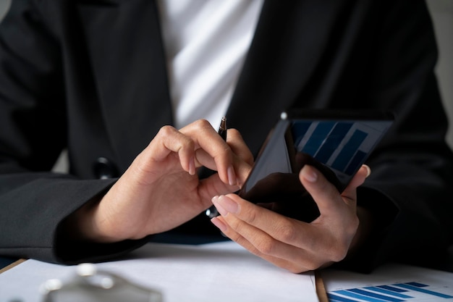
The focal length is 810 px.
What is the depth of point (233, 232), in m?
0.67
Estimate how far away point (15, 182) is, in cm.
80.1
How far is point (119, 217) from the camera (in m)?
0.70
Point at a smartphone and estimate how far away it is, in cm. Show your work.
Pixel: (313, 148)
Opposite edges: (239, 190), (391, 114)
Size in the image = √((391 − 239)² + (190 − 114)²) = 170 px
Real size ≈ 12.4 cm
Depth = focal length × real size / size in the image = 810 × 12.4 / 170 = 59.1 cm
